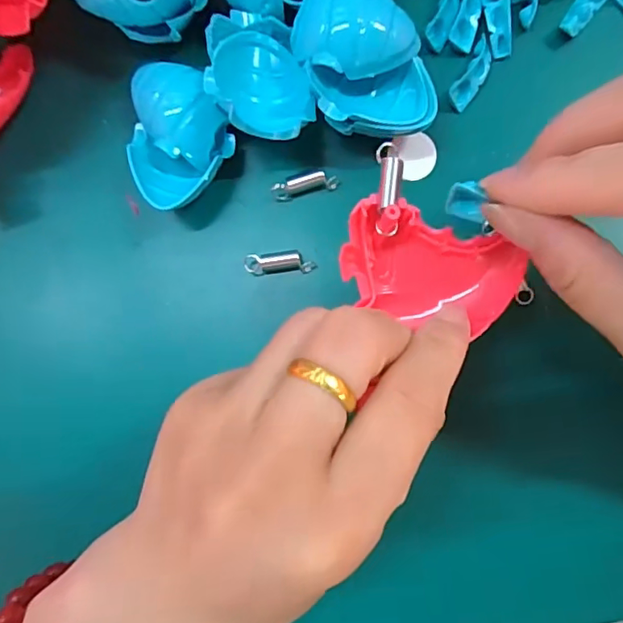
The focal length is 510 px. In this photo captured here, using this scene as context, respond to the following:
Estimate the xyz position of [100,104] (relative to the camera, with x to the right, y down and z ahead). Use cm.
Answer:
(-8.3, -8.1, 23.1)

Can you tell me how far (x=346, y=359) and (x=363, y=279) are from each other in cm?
5.6

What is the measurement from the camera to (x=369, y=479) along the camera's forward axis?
11.2 cm

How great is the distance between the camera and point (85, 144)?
0.763 ft

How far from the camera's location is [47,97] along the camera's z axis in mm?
232

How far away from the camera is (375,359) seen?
12.2 centimetres

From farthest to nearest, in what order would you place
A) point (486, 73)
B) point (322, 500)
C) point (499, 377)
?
point (486, 73) → point (499, 377) → point (322, 500)

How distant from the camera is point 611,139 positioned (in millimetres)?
118

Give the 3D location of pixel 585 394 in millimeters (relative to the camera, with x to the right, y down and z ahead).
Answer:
(107, 33, 181)

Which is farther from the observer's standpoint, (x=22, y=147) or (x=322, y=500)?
(x=22, y=147)

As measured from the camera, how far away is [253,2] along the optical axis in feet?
0.688

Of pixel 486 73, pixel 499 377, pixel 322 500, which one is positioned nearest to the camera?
pixel 322 500

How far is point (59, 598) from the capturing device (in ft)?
0.519

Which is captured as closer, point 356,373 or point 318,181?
point 356,373

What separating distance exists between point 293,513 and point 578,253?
9.5 centimetres

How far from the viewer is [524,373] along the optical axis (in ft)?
0.628

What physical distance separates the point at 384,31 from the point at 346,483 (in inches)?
6.37

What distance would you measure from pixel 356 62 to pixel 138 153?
91 mm

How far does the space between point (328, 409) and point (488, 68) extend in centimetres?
17.1

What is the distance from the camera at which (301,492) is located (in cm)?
10.8

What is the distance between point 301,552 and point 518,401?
0.124 metres

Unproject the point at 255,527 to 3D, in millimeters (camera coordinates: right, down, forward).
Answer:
(-12, 48, 107)

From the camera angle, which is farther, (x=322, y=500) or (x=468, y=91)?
(x=468, y=91)
